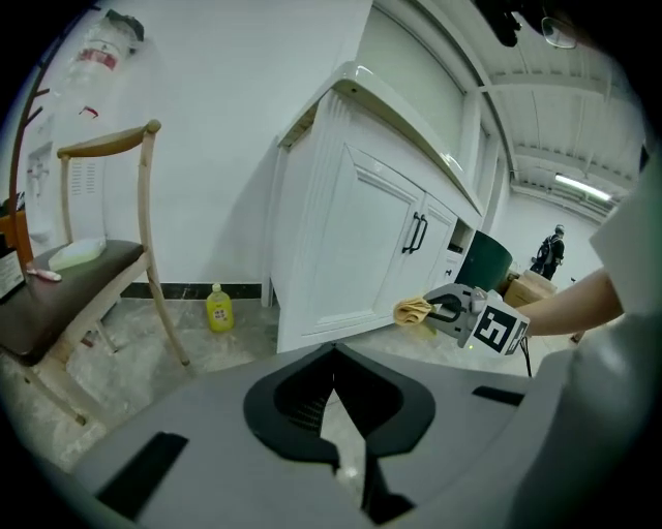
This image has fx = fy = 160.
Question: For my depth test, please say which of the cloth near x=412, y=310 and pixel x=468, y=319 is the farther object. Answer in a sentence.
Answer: When the cloth near x=412, y=310 and pixel x=468, y=319 are compared by camera distance, the farther is the cloth near x=412, y=310.

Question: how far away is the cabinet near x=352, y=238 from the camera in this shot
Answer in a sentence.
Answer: The range from the camera to the cabinet near x=352, y=238 is 0.336 m.

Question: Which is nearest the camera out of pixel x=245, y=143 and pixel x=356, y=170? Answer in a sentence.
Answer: Measured from the camera, the closer of pixel x=245, y=143 and pixel x=356, y=170 is pixel x=356, y=170.

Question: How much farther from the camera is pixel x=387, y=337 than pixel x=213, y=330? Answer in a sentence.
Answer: Pixel x=387, y=337 is farther from the camera than pixel x=213, y=330 by 0.239 m.

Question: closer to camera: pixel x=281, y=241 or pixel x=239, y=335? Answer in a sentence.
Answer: Between pixel x=281, y=241 and pixel x=239, y=335, the one more in the foreground is pixel x=281, y=241.

